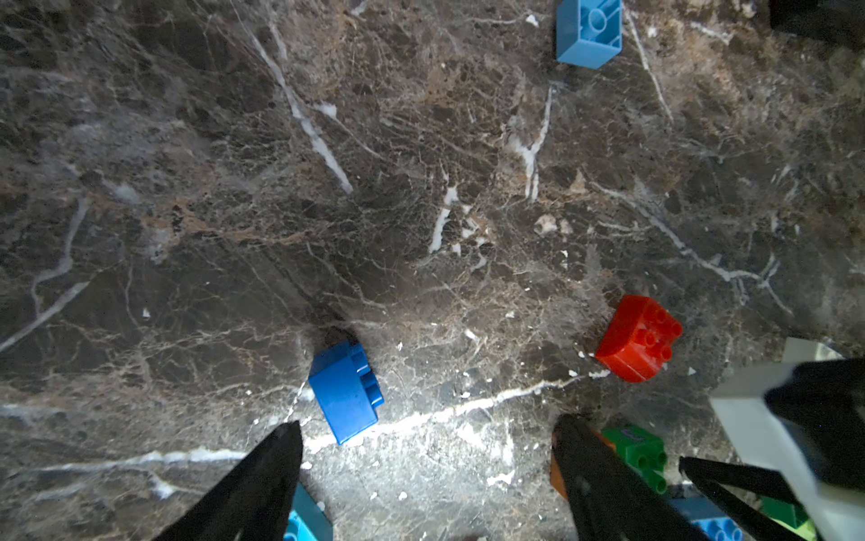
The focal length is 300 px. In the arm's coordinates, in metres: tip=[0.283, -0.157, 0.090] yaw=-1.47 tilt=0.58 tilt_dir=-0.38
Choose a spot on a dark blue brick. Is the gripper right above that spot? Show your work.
Dark blue brick: pixel (346, 391)
Spot straight below the gripper: (385, 364)
Gap right in the image ~ -0.022 m
Gap up in the image ~ -0.001 m
Image right, in the arm's axes = (cos(yaw), sin(yaw)) = (cos(-1.47), sin(-1.47)) = (0.101, -0.995)
Image up, in the arm's axes = (-sin(yaw), cos(yaw)) = (0.995, 0.101)
Move = gap right * image right + gap up * image up = -0.022 * (0.101, -0.995) + (-0.001) * (0.995, 0.101) = (-0.003, 0.022) m
Goal = tip + move = (0.283, -0.157) + (-0.003, 0.022) = (0.280, -0.135) m
Length of the move = sqrt((-0.003)**2 + 0.022**2) = 0.022 m
Lined up (within 0.02 m)? 0.022 >= 0.02, so no
